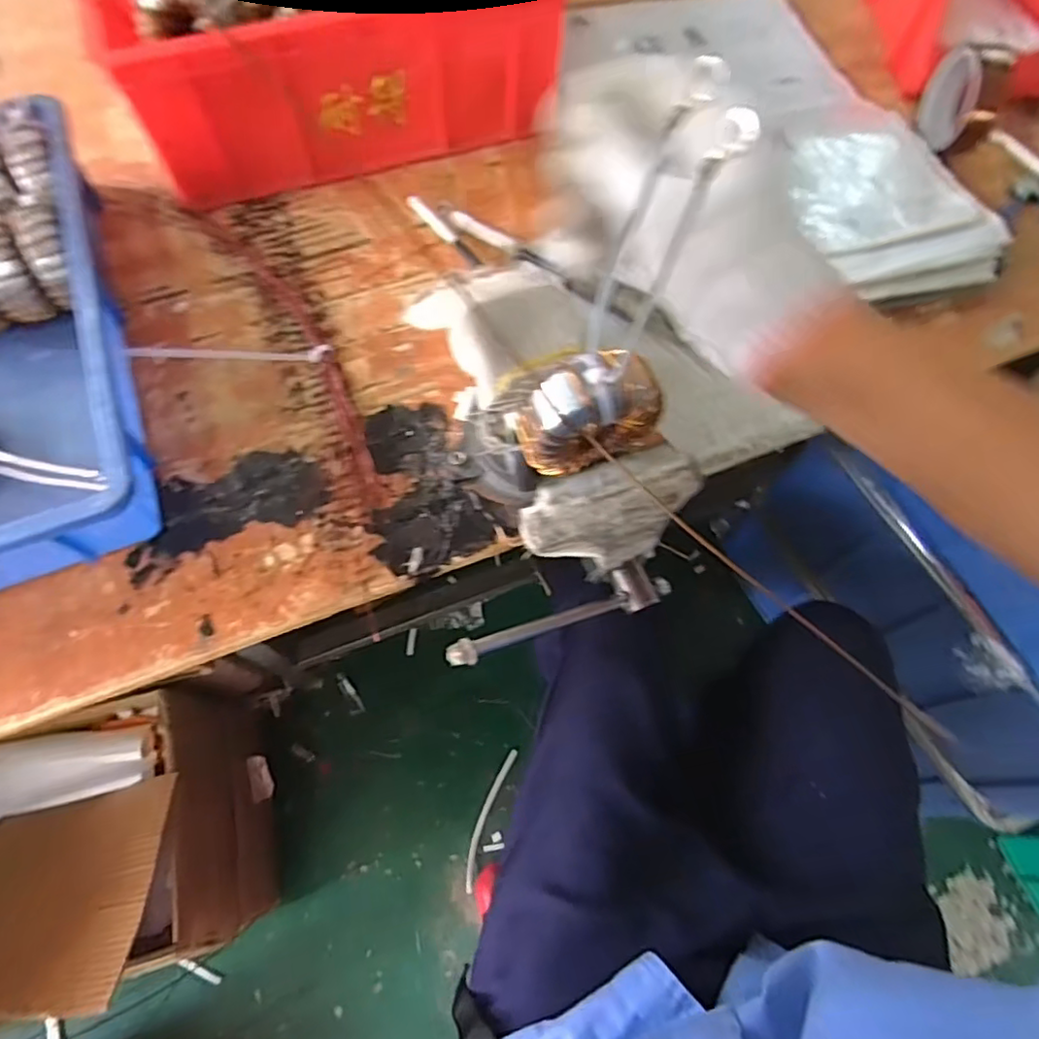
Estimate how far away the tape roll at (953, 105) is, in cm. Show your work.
Opposite edges: (976, 50), (927, 144)
Actual size ≈ 10.4 cm
Apparent size = √((976 - 927)² + (144 - 50)²) = 106 px
Focal length ≈ 630 px
Distance = focal length · actual size / apparent size = 630 · 10.4 / 106 = 61.8 cm
